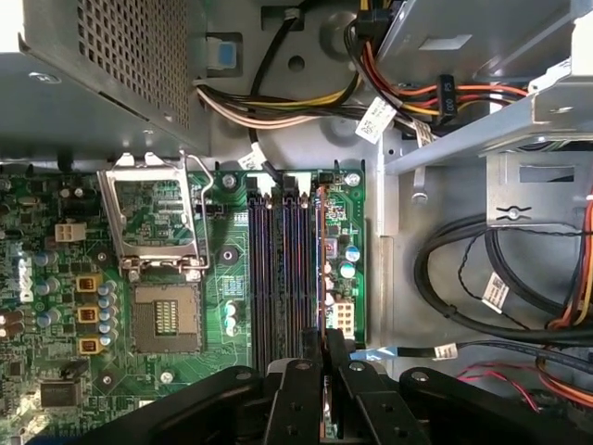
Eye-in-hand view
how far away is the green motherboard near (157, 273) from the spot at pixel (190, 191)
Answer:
About 0.057 m apart.
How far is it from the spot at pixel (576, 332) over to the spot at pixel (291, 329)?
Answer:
Estimated: 0.153 m.
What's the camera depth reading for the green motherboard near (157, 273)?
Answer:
It's roughly 0.215 m from the lens.
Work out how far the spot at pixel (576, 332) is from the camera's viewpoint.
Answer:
Roughly 0.191 m.
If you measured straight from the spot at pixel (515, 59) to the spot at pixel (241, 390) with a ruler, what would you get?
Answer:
Around 0.190 m, point to point.
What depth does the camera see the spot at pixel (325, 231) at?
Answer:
Somewhere near 0.211 m.
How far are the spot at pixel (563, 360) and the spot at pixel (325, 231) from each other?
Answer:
Just about 0.143 m.
